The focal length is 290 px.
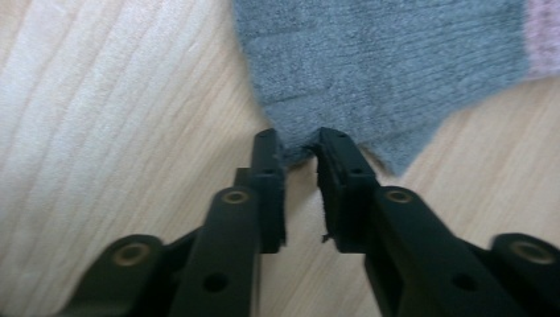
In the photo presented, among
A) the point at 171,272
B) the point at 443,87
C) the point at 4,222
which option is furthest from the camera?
the point at 443,87

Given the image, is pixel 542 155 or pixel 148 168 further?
pixel 542 155

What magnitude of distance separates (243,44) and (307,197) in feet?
0.206

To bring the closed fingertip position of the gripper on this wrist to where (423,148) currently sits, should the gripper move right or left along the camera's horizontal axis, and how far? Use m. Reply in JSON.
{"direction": "right", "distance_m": 0.051}

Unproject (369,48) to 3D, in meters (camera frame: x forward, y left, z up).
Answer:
(0.111, -0.035, 0.043)

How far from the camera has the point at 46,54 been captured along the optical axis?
9.5cm

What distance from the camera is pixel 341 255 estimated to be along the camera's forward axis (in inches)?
4.64

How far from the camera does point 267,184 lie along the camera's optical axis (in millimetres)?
73

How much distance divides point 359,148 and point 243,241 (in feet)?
0.225

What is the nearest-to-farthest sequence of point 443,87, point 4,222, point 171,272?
1. point 171,272
2. point 4,222
3. point 443,87

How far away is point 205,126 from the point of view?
10.6 centimetres

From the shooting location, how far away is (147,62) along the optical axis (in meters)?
0.101

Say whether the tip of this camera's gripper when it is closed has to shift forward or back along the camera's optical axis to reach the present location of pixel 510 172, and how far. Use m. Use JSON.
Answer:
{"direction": "forward", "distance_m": 0.021}

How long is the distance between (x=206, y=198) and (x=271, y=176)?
1.71 inches

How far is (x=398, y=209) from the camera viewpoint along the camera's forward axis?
67mm

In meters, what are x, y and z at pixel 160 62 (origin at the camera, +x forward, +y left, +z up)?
(0.102, 0.043, 0.034)

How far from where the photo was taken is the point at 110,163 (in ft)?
0.328

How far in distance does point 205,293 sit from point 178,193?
63 millimetres

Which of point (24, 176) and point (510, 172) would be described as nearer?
point (24, 176)

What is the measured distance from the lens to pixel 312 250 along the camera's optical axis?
0.379ft

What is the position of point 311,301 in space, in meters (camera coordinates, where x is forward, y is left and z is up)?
(0.116, -0.013, -0.058)

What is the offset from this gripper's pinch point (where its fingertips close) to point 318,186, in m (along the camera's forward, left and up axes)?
(-0.002, -0.005, -0.009)

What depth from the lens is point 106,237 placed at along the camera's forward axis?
101mm

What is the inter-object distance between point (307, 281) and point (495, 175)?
3.91 inches

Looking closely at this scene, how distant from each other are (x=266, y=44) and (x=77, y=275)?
10.4 centimetres

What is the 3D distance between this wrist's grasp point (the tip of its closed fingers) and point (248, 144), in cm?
2.3
